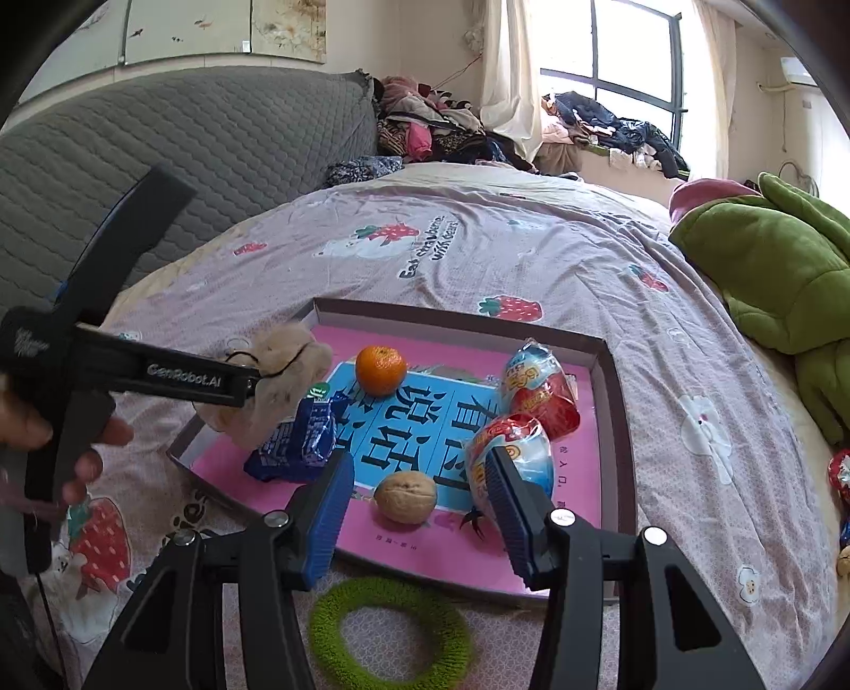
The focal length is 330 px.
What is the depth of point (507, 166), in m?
1.538
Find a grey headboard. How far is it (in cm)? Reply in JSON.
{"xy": [252, 137], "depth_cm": 72.5}
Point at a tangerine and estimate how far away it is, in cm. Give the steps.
Pixel: (382, 367)
Edges: (355, 371), (406, 371)
Span in the image = 406 - 355 = 51 px
Actual span ≈ 4.0 cm
Distance from the camera = focal length · actual span / span in the image = 330 · 4.0 / 51 = 25.9 cm
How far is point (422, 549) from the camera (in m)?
0.164
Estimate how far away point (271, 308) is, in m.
0.371
